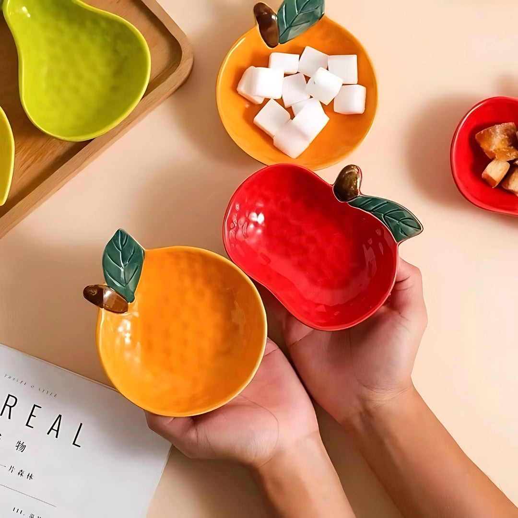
[INFO] depth at the orange fruit-shaped plate @ [183, 332] (millimeters): 493
[INFO] depth reading for the cube-shaped white candy @ [311, 120] (millimeters): 504
[INFO] direct distance the red apple-shaped bowl @ [316, 243]–the cube-shaped white candy @ [311, 120] (millimeters): 80
[INFO] 3D distance between the surface at [433, 305] and the orange fruit-shaped plate @ [183, 332] (millimeters): 165
[INFO] straight-line distance the surface at [20, 417] to the surface at [325, 118] (millimeters): 273
[INFO] the red apple-shaped bowl @ [316, 243] depth from viewpoint (millimeters): 518
[INFO] depth at the surface at [325, 118] (millimeters): 509
